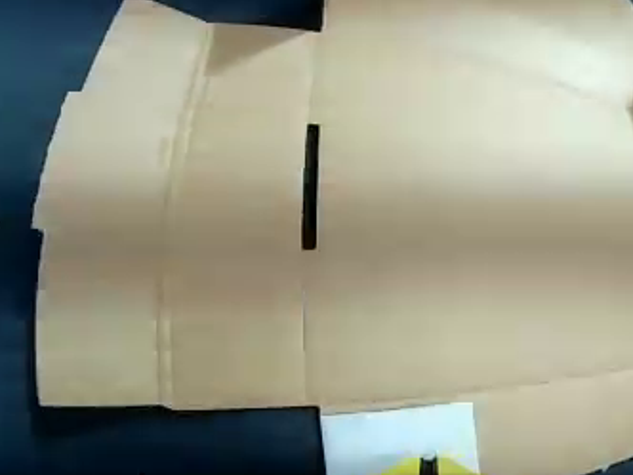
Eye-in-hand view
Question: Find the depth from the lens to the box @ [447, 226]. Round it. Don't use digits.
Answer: thirteen centimetres

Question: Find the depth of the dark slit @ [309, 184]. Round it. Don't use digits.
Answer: thirteen centimetres

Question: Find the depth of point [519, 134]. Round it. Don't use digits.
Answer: fifteen centimetres

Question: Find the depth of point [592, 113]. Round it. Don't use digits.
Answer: sixteen centimetres

